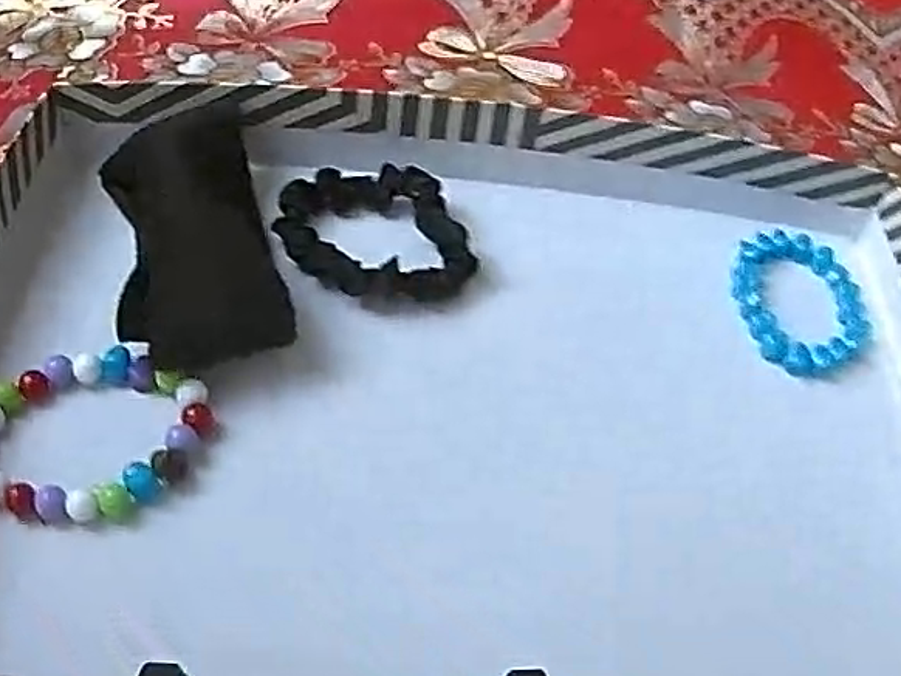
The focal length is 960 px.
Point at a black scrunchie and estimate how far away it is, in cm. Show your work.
Pixel: (336, 189)
Opposite edges: (273, 223), (467, 238)
Apparent span = √((467 − 273)² + (238 − 223)²) = 195 px
True span ≈ 6.6 cm
Distance = focal length × true span ÷ apparent span = 960 × 6.6 ÷ 195 = 32.5 cm
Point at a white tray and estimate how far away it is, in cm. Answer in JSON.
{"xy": [750, 573], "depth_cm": 26.1}
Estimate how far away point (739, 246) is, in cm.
32.7
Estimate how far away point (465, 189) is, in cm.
34.3
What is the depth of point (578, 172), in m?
0.338
